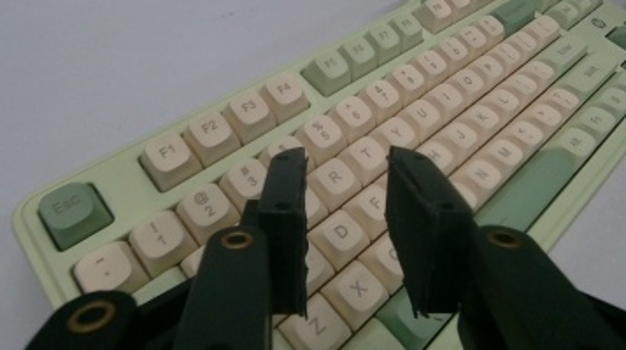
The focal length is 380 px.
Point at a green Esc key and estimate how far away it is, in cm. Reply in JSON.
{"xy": [72, 210], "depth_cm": 12.8}
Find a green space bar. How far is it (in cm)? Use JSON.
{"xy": [516, 205], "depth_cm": 15.6}
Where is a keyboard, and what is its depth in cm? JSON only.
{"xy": [509, 76], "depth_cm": 20.9}
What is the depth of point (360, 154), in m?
0.16
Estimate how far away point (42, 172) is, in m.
0.18
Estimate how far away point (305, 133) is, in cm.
16.0
